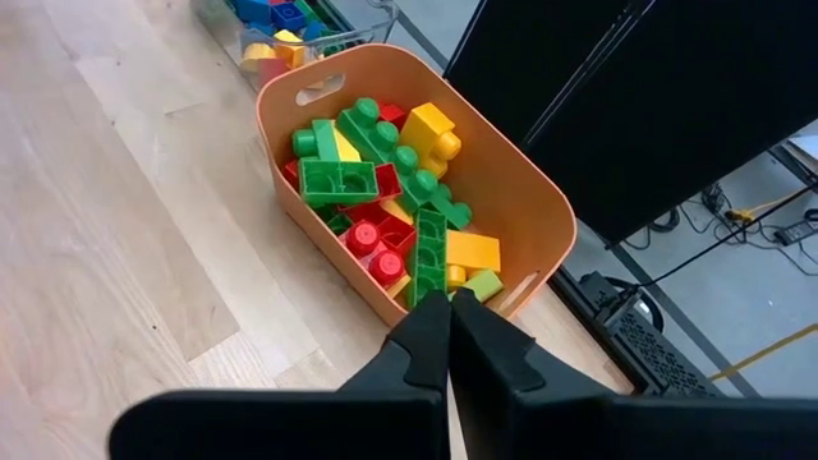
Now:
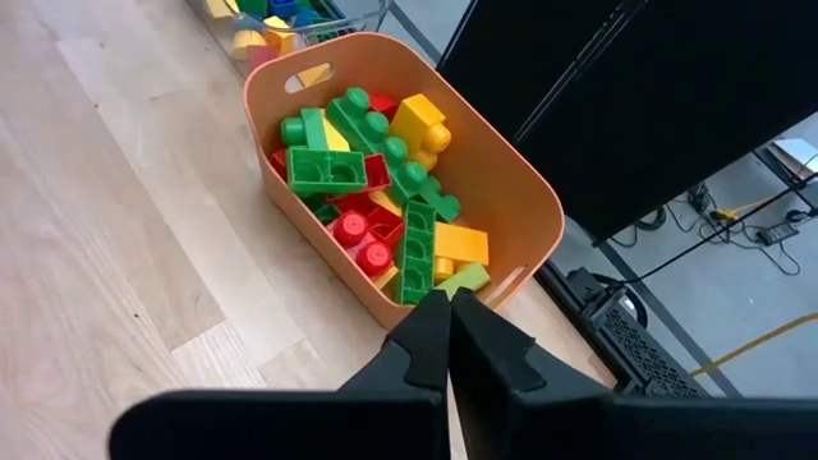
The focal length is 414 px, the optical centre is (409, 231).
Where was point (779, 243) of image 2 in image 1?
[798, 243]
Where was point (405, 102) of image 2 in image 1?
[414, 111]
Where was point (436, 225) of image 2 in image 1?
[447, 233]
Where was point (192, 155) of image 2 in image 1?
[206, 168]
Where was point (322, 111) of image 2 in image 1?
[333, 122]
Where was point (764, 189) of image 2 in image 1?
[781, 188]
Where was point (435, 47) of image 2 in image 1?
[442, 54]
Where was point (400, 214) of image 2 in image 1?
[411, 222]
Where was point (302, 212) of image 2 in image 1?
[314, 223]
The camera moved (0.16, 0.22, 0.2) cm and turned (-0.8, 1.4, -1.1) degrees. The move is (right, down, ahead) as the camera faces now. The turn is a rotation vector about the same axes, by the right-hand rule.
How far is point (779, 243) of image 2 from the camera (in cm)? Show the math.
Same point in image 1: (798, 243)
Lens distortion: small
Without the rotation = (798, 243) rotated by (0.8, -1.4, 1.1) degrees = (779, 244)
Disparity in y = 244 - 243 = 1 px, too small to triangulate
Depth by eye ≈ 218.3 cm
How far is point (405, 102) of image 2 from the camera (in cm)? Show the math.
Same point in image 1: (414, 111)
Lens distortion: small
Without the rotation = (414, 111) rotated by (0.8, -1.4, 1.1) degrees = (406, 105)
Disparity in y = 105 - 102 = 3 px, too small to triangulate
Depth by eye ≈ 41.0 cm
